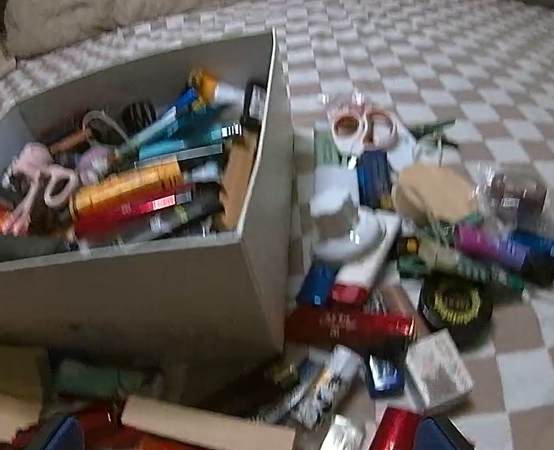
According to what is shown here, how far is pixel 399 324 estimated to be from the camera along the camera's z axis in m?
0.206

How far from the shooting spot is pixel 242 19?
729 mm

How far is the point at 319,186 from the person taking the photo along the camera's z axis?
30.6cm

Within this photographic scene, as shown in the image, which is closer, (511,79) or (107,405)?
(107,405)

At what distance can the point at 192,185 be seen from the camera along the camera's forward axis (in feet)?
0.782

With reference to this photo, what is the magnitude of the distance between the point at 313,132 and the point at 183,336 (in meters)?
0.263

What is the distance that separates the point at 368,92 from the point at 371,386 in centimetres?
35.6

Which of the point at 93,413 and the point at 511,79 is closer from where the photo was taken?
the point at 93,413

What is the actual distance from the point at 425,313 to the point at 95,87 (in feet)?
1.232

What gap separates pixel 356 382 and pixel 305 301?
0.062 metres

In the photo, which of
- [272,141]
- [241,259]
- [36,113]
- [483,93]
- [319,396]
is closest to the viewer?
[241,259]

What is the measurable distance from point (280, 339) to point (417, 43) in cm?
53.7

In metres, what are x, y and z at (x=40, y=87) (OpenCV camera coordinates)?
(-0.498, -0.328, 0.711)

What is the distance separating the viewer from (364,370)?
0.214 m

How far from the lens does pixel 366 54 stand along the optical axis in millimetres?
531

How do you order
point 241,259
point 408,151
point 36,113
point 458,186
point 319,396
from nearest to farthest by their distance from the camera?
point 241,259
point 319,396
point 458,186
point 408,151
point 36,113

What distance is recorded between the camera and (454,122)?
0.387m

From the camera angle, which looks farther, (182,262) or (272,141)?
(272,141)

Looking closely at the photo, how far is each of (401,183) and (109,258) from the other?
214 mm

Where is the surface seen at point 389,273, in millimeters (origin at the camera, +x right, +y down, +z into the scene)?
(77, 31, 260)

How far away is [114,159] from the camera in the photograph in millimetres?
295

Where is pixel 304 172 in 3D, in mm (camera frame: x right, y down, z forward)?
(25, -48, 355)

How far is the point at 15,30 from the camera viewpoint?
0.874 meters
